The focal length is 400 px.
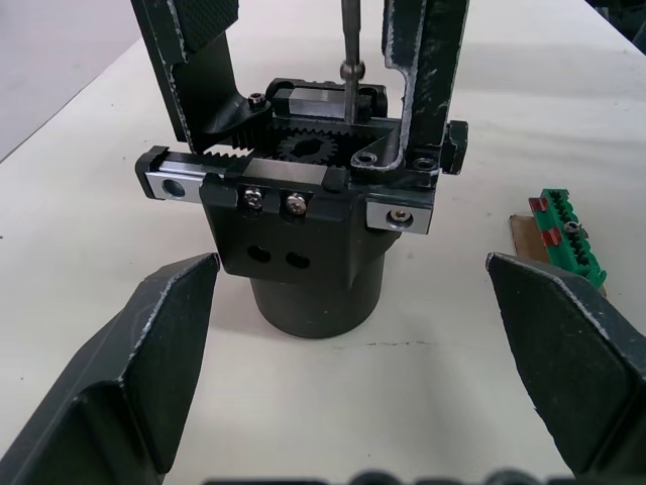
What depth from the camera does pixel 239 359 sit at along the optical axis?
0.127 m

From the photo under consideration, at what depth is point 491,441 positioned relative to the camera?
0.105 metres

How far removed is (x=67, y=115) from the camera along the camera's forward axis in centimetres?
25.2

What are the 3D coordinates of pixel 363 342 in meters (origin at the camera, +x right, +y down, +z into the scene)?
(0.014, 0.033, 0.129)

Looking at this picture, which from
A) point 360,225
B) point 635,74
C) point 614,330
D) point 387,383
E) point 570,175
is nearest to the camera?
point 614,330

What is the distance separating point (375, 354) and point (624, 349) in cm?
7.4

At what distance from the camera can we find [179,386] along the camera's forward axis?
0.075 meters

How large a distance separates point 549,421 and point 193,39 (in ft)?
0.340

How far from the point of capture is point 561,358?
0.072 meters

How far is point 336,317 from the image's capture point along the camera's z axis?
0.122 meters

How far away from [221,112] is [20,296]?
0.111 m

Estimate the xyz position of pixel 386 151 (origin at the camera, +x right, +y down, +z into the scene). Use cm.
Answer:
(1.5, -2.1, 9.3)

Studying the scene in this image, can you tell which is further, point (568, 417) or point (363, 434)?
point (363, 434)

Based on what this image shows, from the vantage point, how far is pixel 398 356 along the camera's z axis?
124 millimetres

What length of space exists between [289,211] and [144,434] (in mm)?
50

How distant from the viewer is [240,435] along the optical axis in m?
0.110

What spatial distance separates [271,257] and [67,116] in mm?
230

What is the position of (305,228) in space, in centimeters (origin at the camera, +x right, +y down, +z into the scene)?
(-0.3, -0.2, 8.7)

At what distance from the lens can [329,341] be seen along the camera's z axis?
0.426 feet

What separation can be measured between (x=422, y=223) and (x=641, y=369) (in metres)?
0.046

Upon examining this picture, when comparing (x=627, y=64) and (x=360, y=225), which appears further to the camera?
(x=627, y=64)

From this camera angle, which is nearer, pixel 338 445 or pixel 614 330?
pixel 614 330

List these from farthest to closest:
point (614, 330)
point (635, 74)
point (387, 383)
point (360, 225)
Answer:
point (635, 74) → point (387, 383) → point (360, 225) → point (614, 330)
